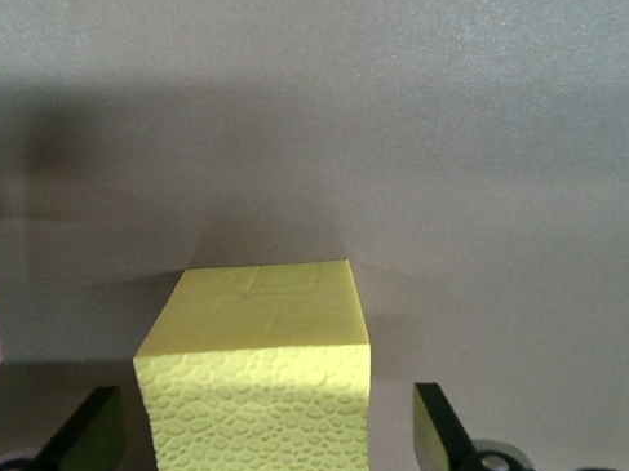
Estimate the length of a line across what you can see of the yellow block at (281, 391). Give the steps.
Physical size ≈ 5.7 cm
Edge pixels: (142, 395), (368, 390)
Apparent size = sqrt((368 - 142)^2 + (395 - 390)^2) = 226 px
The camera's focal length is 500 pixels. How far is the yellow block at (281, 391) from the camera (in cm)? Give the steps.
Distance = focal length * physical size / apparent size = 500 * 5.7 / 226 = 12.6 cm
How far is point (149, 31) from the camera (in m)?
0.161
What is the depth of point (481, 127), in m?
0.170
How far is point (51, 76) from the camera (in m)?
0.164
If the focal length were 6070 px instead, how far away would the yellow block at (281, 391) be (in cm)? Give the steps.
Distance = focal length * physical size / apparent size = 6070 * 5.7 / 226 = 153.1 cm
